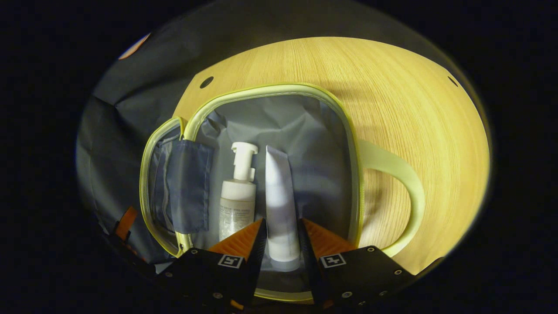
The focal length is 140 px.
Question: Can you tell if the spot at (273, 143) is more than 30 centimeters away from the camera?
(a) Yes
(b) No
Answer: b

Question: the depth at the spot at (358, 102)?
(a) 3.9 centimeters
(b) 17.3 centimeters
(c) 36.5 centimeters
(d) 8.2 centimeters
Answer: b

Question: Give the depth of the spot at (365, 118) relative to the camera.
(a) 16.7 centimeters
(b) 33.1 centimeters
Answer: a

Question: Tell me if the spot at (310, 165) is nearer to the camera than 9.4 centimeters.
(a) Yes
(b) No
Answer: b

